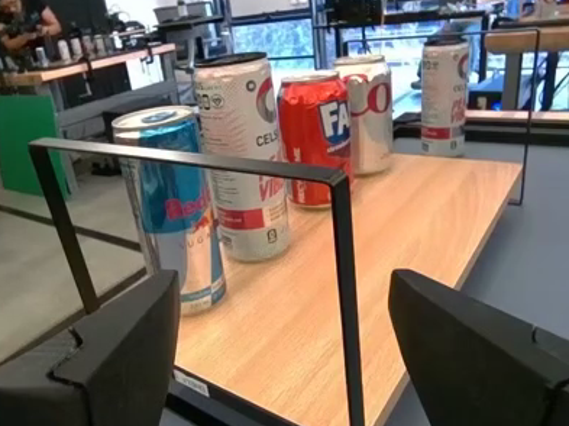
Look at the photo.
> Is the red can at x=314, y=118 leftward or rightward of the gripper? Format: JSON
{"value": "right"}
